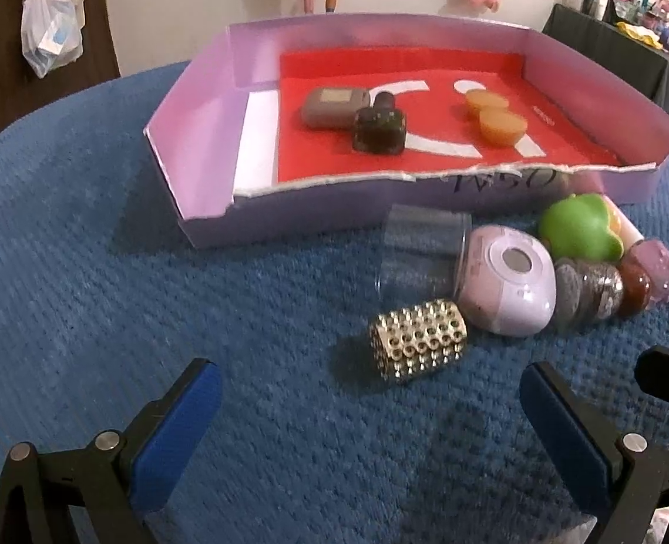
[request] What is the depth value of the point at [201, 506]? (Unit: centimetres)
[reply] 10.1
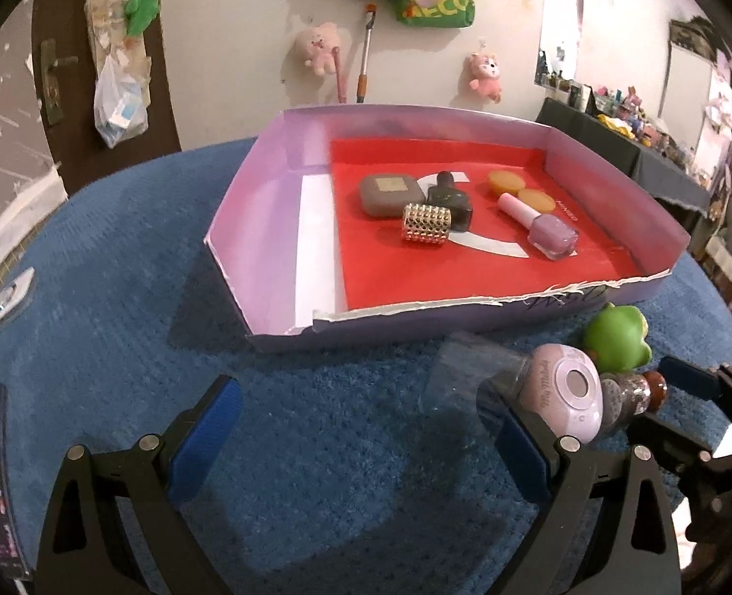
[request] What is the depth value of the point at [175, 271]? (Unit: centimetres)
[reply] 18.0
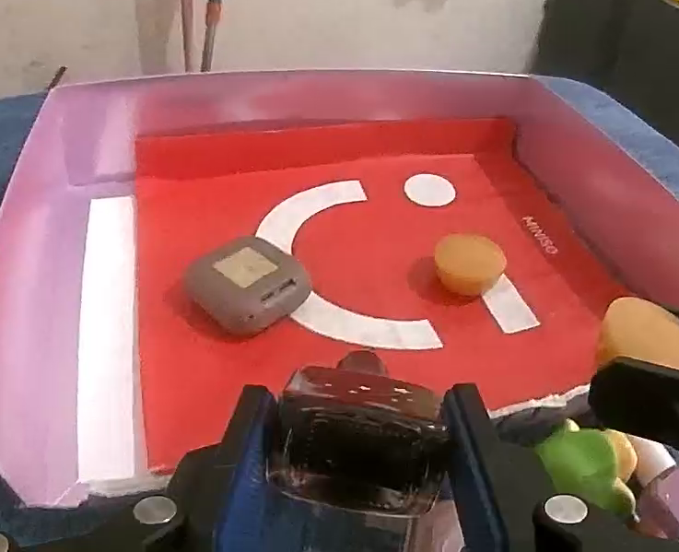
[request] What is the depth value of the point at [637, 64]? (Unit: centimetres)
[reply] 124.0
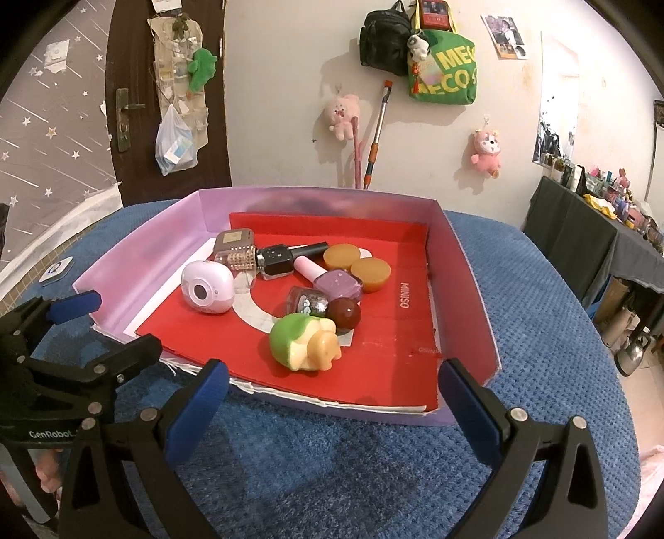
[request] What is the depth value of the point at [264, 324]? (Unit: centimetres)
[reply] 20.6
